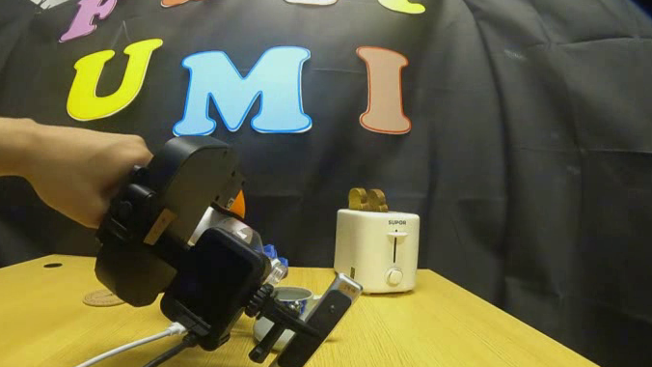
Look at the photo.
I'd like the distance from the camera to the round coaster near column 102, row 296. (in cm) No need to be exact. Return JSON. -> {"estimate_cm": 39}
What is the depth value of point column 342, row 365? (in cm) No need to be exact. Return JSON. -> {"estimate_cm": 26}
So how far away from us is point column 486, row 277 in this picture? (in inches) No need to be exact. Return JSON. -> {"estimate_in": 28}
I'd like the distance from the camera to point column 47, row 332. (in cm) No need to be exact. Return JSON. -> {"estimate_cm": 23}
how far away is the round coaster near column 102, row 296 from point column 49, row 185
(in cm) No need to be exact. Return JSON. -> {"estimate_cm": 39}
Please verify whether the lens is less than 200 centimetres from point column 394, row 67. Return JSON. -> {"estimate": true}
